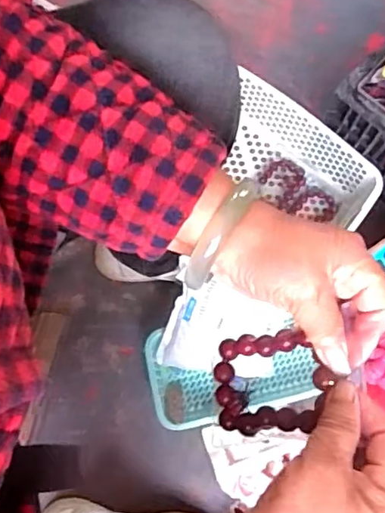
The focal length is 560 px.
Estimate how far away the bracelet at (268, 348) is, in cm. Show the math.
Opposite edges: (213, 379), (334, 379)
Real span ≈ 7.6 cm
Apparent span = 334 − 213 = 121 px
Depth = focal length × real span ÷ apparent span = 560 × 7.6 ÷ 121 = 35.2 cm
